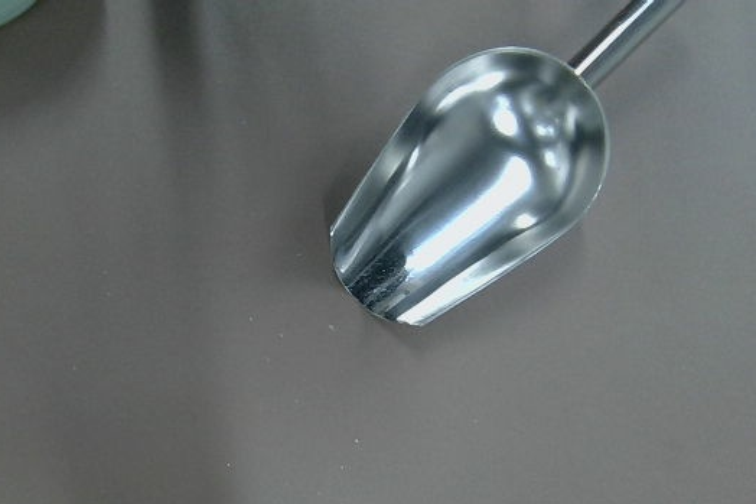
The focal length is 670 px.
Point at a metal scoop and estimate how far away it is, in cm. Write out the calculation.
Location: (473, 181)
Edge pixels: (433, 84), (589, 205)
Span in the image = √((589 - 433)² + (205 - 84)²) = 197 px
True span ≈ 9.8 cm
Distance = focal length · true span / span in the image = 670 · 9.8 / 197 = 33.3 cm
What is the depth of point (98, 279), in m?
0.36
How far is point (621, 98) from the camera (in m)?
0.36
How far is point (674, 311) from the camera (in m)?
0.36
